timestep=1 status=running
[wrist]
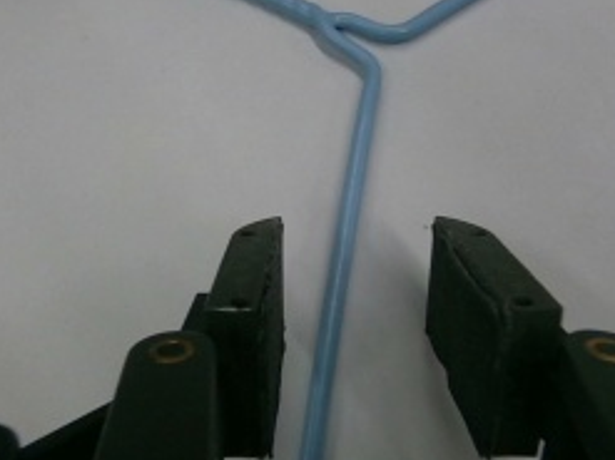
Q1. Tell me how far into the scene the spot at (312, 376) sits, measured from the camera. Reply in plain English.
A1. The camera is 4.4 inches from the spot at (312, 376).

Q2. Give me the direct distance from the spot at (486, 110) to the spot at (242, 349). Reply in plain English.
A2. My estimate is 3.6 inches.

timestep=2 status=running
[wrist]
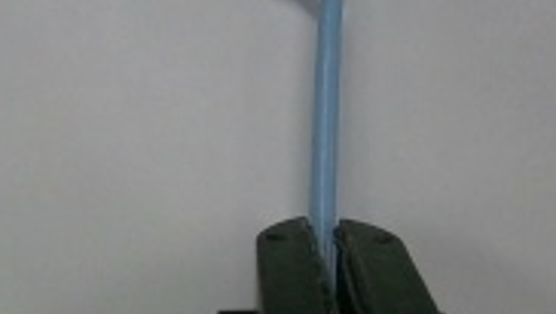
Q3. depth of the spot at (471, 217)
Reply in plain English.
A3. About 4.6 inches.

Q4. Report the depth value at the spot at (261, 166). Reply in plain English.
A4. Approximately 4.9 inches.

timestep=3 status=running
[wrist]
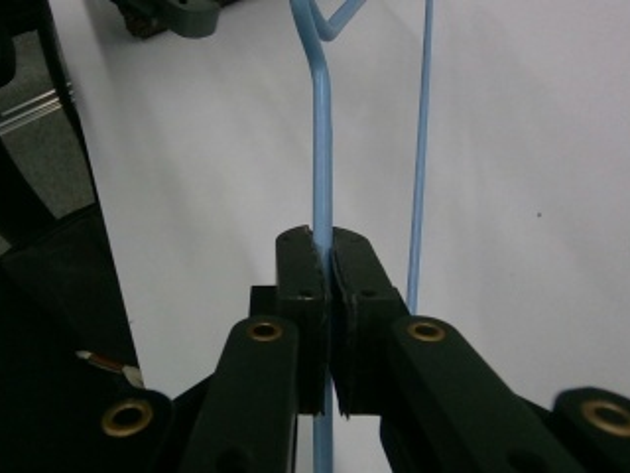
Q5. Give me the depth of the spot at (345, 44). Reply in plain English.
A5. It's roughly 12.1 inches from the lens.

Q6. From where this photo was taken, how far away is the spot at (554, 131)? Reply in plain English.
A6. The depth is 10.2 inches.

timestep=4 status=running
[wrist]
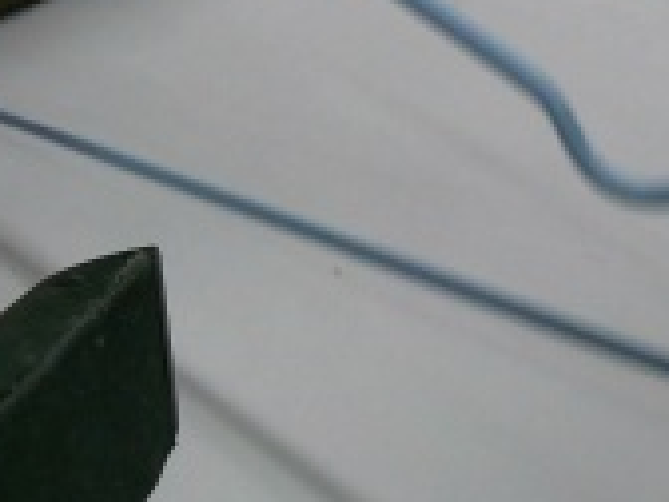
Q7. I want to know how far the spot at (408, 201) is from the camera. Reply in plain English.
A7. 13.6 inches from the camera.

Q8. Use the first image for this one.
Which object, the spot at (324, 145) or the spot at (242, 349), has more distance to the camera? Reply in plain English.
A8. The spot at (324, 145), it's more distant.

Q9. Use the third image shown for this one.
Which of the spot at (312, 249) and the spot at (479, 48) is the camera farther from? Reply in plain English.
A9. Farther: the spot at (479, 48)

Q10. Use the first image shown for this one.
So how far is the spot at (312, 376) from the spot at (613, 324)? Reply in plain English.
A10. About 2.5 inches apart.

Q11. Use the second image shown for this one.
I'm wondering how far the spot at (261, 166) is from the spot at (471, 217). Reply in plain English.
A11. My estimate is 1.5 inches.

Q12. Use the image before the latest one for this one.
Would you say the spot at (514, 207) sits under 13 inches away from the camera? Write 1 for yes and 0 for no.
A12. 1

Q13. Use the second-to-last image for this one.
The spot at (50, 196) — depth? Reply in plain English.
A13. Depth: 53.9 inches.

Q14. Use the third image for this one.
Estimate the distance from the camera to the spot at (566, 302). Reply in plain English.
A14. Somewhere near 8.5 inches.

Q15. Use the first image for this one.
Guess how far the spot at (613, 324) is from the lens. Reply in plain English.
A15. Maybe 4.4 inches.

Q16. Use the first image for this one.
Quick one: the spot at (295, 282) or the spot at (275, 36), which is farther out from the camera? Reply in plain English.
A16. The spot at (275, 36) is further away.

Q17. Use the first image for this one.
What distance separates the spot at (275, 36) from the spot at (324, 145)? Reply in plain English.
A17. roughly 1.4 inches

